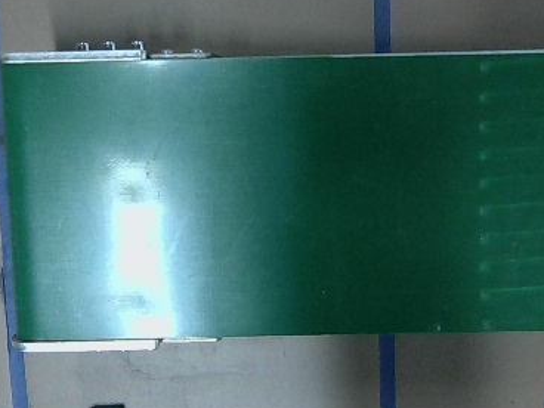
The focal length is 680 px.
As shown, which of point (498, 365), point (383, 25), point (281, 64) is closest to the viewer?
point (281, 64)

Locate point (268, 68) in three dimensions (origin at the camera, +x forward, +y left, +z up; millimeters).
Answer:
(356, 2, 71)

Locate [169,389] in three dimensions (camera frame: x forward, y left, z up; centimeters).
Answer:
(45.8, 6.7, -12.2)

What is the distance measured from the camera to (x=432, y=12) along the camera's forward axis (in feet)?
1.361

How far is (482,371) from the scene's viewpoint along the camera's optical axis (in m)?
0.450

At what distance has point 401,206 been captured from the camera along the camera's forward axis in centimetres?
36.6

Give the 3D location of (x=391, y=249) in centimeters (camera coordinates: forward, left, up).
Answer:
(37.0, -6.4, -2.4)

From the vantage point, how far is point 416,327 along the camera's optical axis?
14.76 inches

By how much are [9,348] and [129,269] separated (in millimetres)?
137

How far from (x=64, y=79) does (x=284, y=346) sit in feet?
0.715

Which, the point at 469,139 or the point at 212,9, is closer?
the point at 469,139

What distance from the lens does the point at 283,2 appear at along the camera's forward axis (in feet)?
1.365

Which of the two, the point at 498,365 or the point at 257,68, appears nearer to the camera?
the point at 257,68

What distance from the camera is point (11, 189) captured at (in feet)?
1.216

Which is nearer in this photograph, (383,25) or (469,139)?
(469,139)

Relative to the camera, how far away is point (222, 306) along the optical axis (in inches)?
14.83

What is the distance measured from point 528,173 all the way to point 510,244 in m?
0.039

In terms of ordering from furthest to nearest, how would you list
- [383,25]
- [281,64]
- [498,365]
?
[498,365]
[383,25]
[281,64]

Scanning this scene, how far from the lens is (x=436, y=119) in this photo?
359mm

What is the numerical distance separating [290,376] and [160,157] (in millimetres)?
178

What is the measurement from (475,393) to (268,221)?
0.196 metres

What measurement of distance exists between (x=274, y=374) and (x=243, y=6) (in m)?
0.237

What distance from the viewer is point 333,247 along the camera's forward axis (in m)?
0.370
